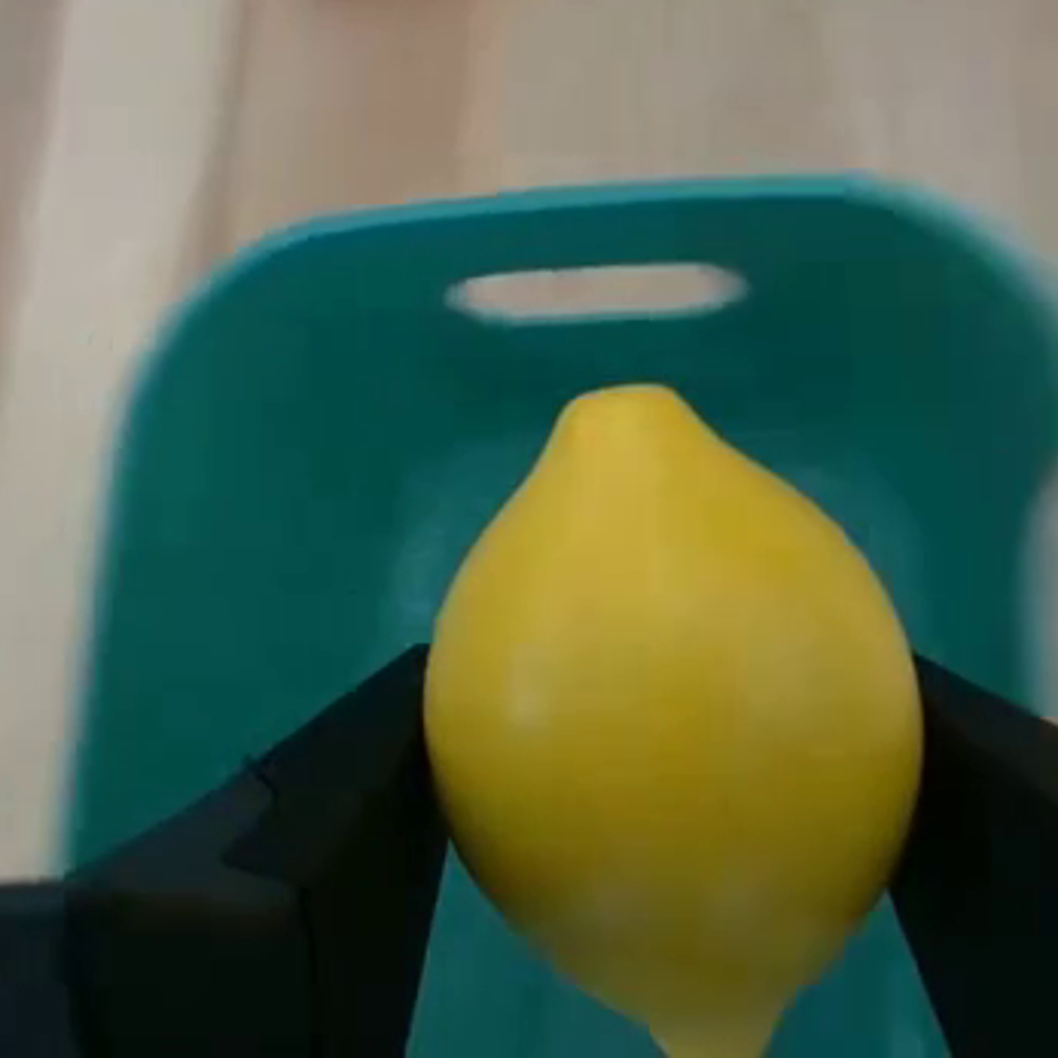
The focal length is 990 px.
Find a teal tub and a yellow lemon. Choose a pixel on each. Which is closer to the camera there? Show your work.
Teal tub: pixel (346, 407), depth: about 13.9 cm
Yellow lemon: pixel (678, 727), depth: about 6.8 cm
Depths: 6.8 < 13.9
Closer: yellow lemon
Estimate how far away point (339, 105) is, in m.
0.183
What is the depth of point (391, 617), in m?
0.157
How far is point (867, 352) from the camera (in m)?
0.123
